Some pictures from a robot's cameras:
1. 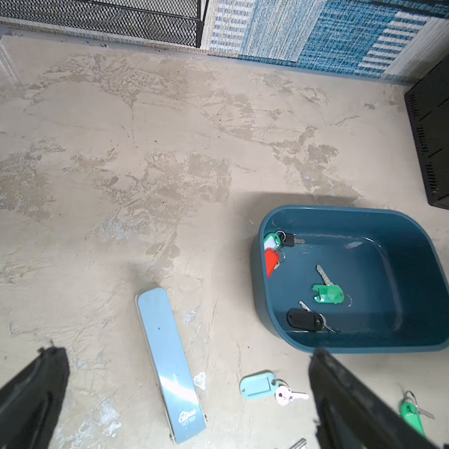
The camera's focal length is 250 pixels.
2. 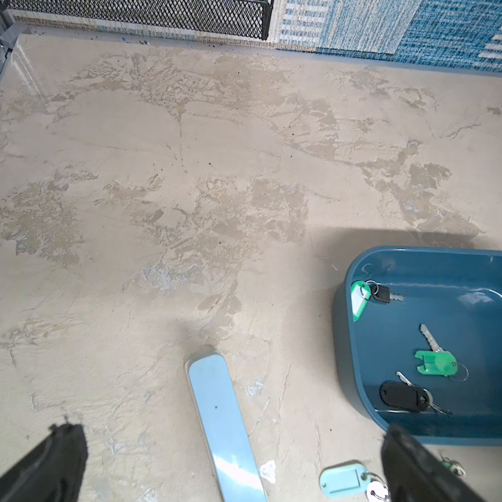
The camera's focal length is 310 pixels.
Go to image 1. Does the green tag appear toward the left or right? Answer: right
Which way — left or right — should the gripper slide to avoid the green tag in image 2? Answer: left
